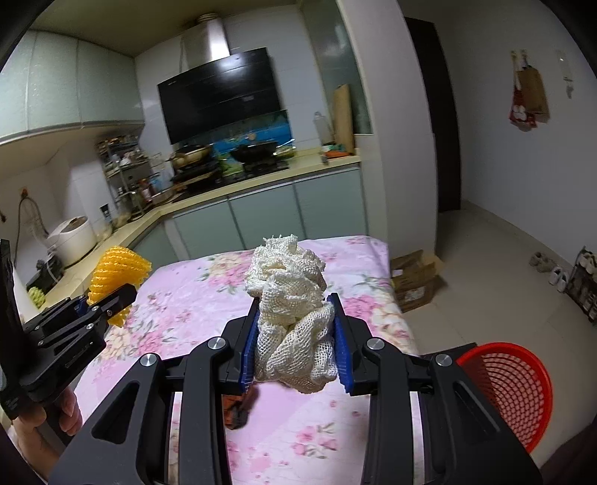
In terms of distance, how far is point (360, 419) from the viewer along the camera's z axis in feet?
0.651

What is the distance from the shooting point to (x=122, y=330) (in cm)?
41.2

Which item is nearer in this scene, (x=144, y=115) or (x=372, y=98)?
(x=372, y=98)

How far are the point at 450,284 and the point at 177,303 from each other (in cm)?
142.2

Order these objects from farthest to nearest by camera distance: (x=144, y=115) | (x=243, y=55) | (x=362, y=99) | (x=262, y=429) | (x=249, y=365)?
(x=144, y=115) > (x=243, y=55) > (x=362, y=99) > (x=262, y=429) > (x=249, y=365)

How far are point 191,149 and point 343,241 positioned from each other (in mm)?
1179

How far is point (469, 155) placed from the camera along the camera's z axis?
1652mm

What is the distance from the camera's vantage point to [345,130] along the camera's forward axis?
3.746 ft

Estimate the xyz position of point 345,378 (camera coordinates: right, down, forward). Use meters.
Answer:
(0.017, 0.047, 0.070)

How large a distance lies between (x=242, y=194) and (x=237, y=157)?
11.64 inches

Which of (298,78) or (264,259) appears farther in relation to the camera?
(298,78)

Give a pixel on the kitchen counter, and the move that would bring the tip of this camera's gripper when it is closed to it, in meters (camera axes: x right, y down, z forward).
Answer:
(231, 187), offset (-0.348, -0.347, 1.043)

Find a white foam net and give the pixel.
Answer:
(291, 299)

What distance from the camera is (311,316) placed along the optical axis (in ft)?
0.308

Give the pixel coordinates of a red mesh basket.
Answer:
(511, 392)

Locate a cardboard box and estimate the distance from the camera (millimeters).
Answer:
(418,280), 1033 millimeters

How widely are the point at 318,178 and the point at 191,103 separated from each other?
1.073 meters

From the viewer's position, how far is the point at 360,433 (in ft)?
0.599

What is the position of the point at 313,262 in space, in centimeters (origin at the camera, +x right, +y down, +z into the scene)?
(0.8, 0.8, 11.4)

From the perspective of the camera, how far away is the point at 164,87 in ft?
3.860

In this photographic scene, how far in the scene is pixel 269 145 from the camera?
1287 mm
